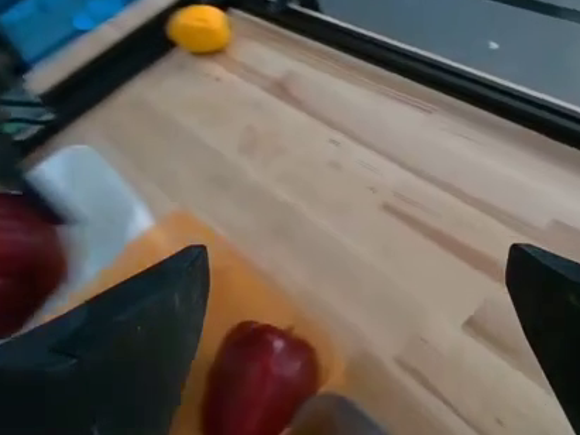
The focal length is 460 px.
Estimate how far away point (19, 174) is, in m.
0.207
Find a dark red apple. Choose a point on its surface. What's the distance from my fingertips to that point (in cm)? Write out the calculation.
Where the fingertips would meet: at (371, 265), depth ~ 10.9 cm
Dark red apple: at (264, 373), depth ~ 26.2 cm
Ahead = object depth - fingertip depth = 26.2 - 10.9 = 15.3 cm
Right of the fingertips ~ -4.7 cm
Down from the fingertips ~ 8.8 cm
Distance = sqrt(ahead**2 + right**2 + down**2) = sqrt(15.3**2 + (-4.7)**2 + 8.8**2) = 18.3 cm
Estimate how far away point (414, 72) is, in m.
0.473
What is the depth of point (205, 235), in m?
0.350
